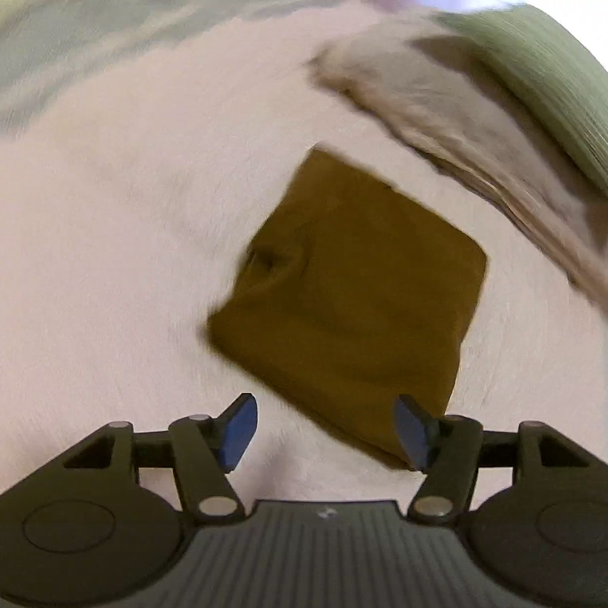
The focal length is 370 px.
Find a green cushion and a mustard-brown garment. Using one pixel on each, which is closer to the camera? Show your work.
Green cushion: at (537, 58), depth ≈ 37.0 cm
Mustard-brown garment: at (354, 345), depth ≈ 28.4 cm
Compare the depths: 28.4 < 37.0
Closer to the camera: mustard-brown garment
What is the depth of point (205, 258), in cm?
27.7
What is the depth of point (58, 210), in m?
0.241
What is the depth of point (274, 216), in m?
0.315
